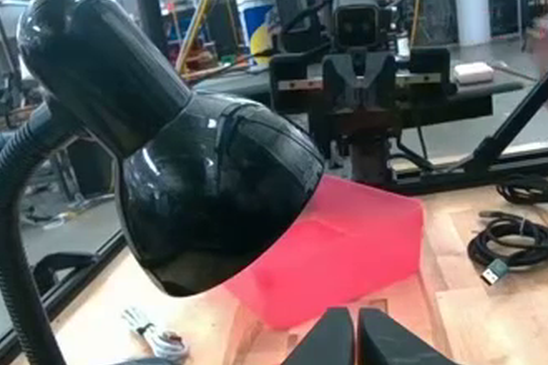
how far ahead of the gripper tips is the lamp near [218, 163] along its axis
0.179 metres.
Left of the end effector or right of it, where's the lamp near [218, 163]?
Left.
